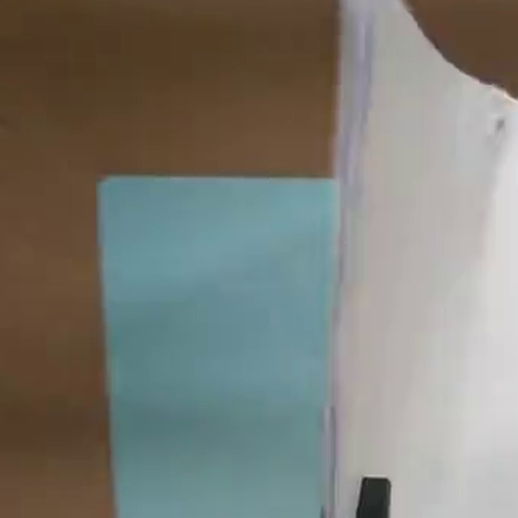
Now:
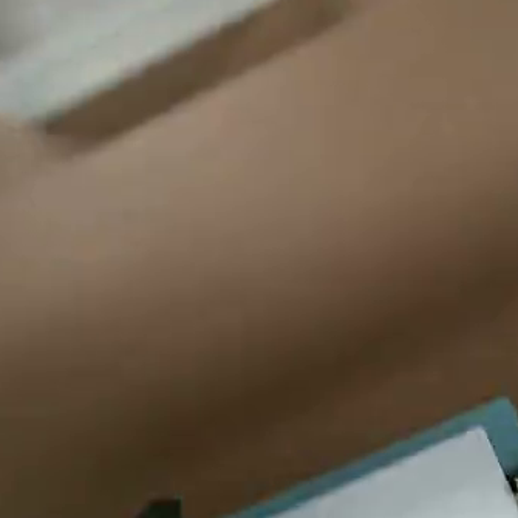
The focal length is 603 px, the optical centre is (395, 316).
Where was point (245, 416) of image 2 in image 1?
[297, 26]
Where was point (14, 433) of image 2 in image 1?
out of view
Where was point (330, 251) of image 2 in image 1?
out of view
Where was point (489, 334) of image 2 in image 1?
out of view
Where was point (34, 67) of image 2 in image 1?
out of view
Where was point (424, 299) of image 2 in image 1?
out of view
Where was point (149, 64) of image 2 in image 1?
out of view
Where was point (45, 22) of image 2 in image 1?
out of view
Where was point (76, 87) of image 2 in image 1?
out of view
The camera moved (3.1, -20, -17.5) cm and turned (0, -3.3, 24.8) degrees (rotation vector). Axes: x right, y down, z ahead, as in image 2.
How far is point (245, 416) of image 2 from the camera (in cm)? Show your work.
Same point in image 1: (297, 26)
Lens distortion: small
With the camera's turn undone = (297, 26) rotated by (0, 3.3, -24.8) degrees = (221, 89)
Parallax in y = 89 - 416 = -327 px
Pixels from centre = 89 - 316 = -227 px
Depth = (focal length * move down - pixels from centre * move ahead) / parallax = (603 * (-20) - (-227) * (-17.5)) / (-327) = (-12060 - 3972.5) / (-327) = -16032.5 / (-327) = 49.0 cm
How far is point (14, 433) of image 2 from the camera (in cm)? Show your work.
Same point in image 1: out of view, so can't triangulate
Estimated depth ~ 48.2 cm
